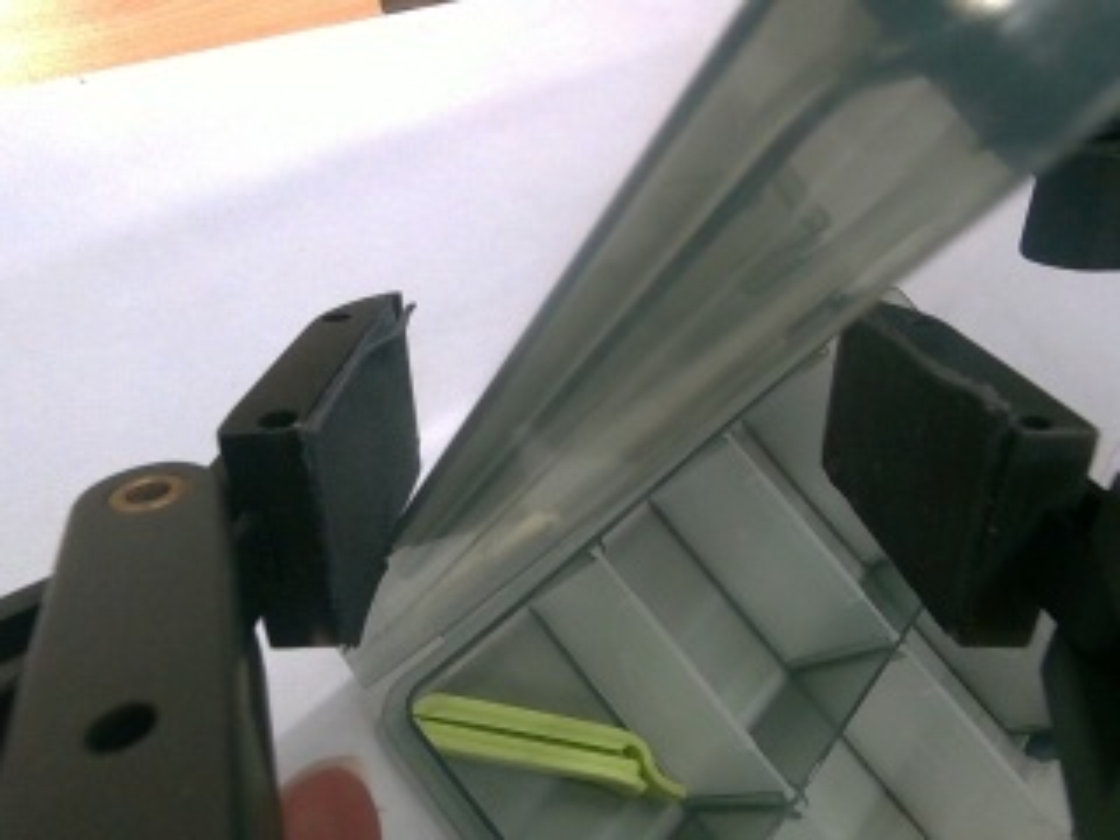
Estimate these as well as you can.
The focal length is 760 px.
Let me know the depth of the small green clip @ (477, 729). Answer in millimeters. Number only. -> 160
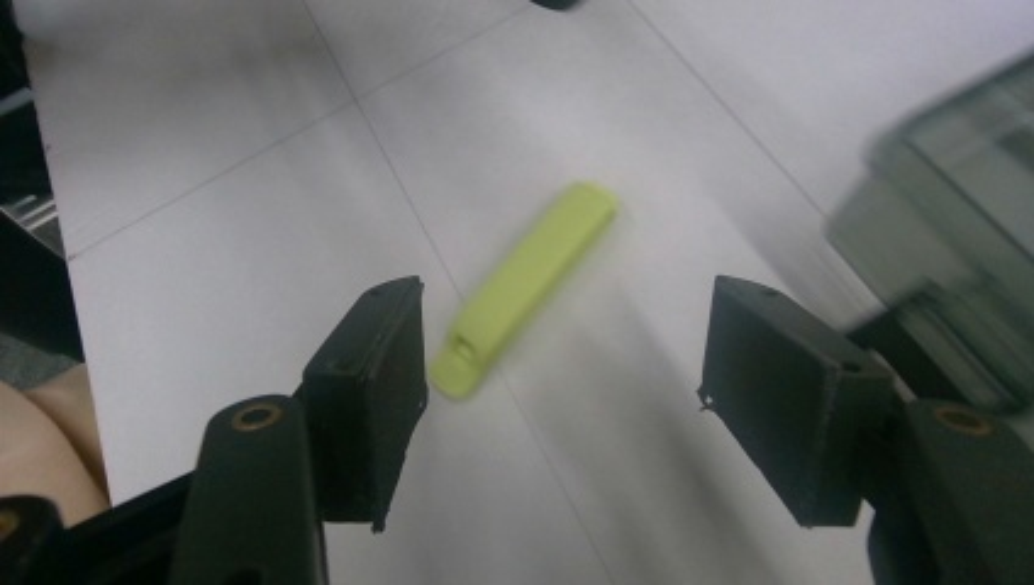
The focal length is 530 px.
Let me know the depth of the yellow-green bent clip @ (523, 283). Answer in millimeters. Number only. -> 132
